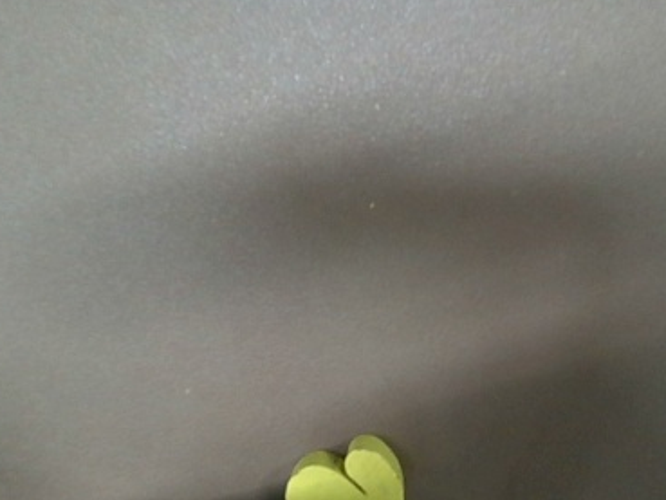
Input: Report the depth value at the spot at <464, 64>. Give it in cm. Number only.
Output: 13.3
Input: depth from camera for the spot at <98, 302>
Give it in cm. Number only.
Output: 14.8
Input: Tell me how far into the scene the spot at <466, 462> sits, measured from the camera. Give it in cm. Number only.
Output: 14.5
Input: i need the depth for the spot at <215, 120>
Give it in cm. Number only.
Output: 14.0
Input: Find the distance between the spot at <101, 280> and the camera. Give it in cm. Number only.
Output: 14.7
